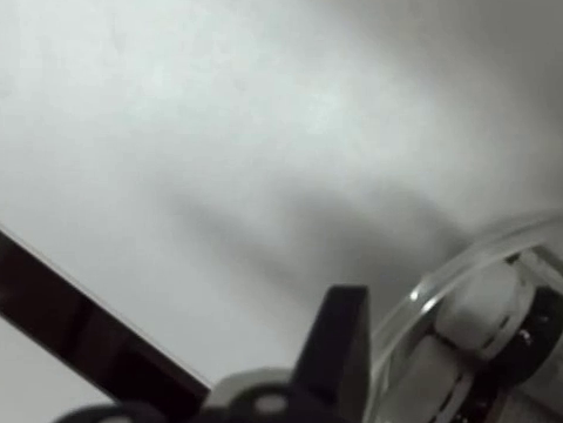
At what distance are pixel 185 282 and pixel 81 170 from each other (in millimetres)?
41

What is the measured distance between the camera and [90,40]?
0.786 ft

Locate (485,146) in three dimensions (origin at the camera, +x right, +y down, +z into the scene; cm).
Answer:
(5.4, -1.7, 22.5)

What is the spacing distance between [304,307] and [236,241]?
2.6 centimetres

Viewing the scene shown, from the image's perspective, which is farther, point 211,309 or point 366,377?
point 211,309

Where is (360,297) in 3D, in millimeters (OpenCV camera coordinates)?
(14, 15, 150)

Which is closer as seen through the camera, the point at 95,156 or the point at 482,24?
the point at 482,24

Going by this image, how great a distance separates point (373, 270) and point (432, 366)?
2.17 inches

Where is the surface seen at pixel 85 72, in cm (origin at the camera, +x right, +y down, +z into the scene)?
(-5.1, -3.7, 24.1)

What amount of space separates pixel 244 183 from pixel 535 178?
3.09 inches

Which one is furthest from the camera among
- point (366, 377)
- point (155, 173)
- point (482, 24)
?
point (155, 173)

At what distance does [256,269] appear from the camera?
0.24m

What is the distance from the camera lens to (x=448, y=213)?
0.23 m

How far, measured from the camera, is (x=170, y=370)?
0.25m

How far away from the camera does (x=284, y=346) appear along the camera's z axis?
0.24 meters

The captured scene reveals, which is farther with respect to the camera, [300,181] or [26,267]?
[26,267]

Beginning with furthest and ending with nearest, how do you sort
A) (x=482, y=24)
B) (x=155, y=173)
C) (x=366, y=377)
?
(x=155, y=173), (x=482, y=24), (x=366, y=377)

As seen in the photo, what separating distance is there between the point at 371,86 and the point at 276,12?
0.102 feet

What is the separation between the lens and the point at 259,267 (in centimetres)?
24.0

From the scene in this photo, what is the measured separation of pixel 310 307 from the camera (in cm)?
23.9

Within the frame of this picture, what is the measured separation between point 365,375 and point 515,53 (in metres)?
0.11

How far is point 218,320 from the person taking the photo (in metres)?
0.24

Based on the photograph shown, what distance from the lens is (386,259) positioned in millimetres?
234
